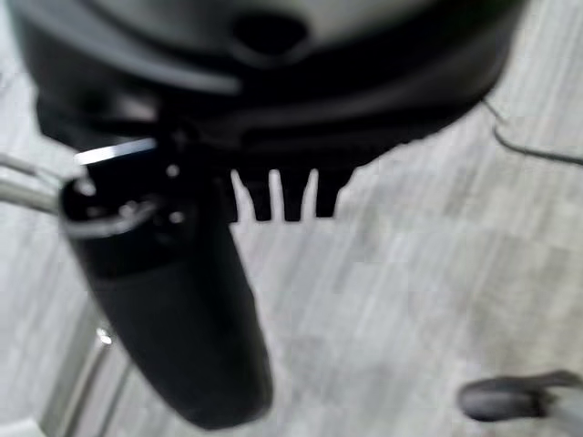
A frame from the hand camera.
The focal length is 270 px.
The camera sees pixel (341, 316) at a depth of 65.5 cm.
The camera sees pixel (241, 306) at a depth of 6.3 cm.
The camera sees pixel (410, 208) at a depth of 62.4 cm.
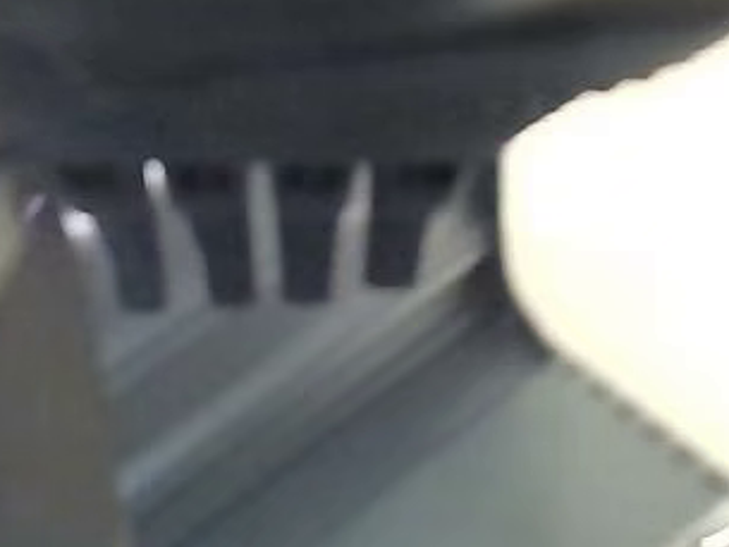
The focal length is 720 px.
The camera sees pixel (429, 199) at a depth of 8.8 cm.
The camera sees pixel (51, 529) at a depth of 6.5 cm.
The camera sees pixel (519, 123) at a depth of 5.9 cm.
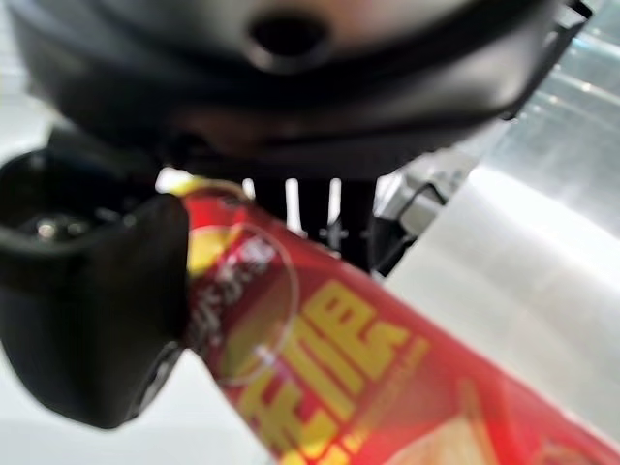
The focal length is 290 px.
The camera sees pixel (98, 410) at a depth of 6.7 cm.
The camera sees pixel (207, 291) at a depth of 8.0 cm.
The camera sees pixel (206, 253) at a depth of 8.2 cm.
